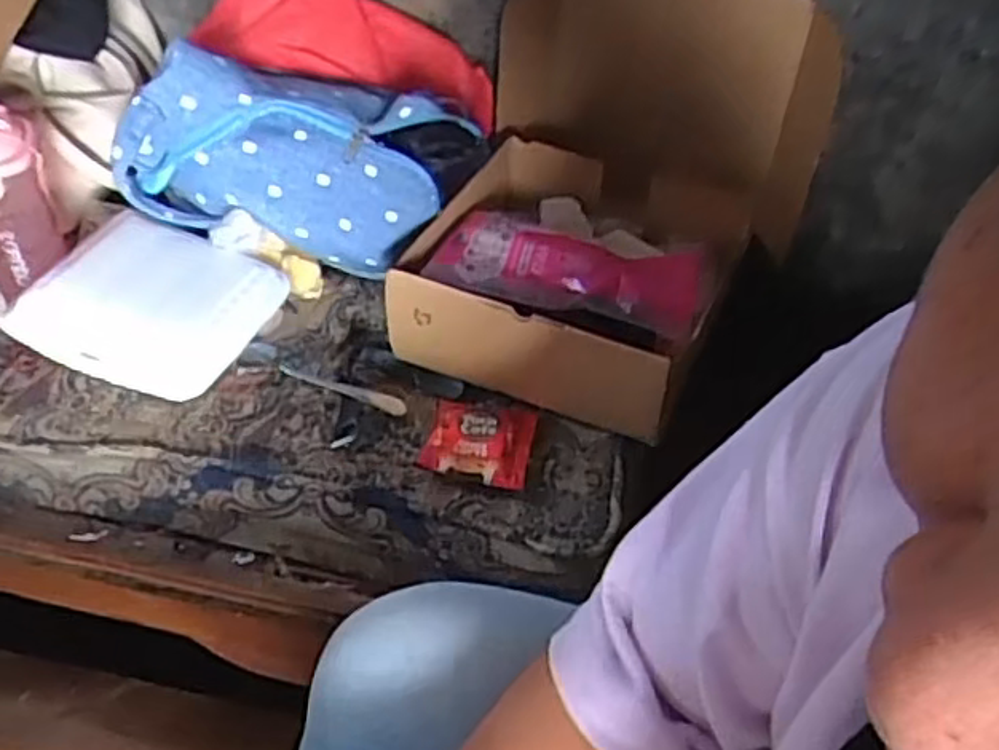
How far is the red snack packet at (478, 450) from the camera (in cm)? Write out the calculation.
Edge pixels: (427, 436), (530, 457)
True size ≈ 8.9 cm
Size in pixels = √((530 − 427)² + (457 − 436)²) = 105 px
Focal length ≈ 920 px
Distance from the camera = focal length × true size ÷ size in pixels = 920 × 8.9 ÷ 105 = 78.0 cm
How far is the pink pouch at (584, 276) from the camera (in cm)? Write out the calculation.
Edge pixels: (445, 238), (706, 300)
True size ≈ 23.7 cm
Size in pixels = √((706 − 445)² + (300 − 238)²) = 268 px
Distance from the camera = focal length × true size ÷ size in pixels = 920 × 23.7 ÷ 268 = 81.4 cm
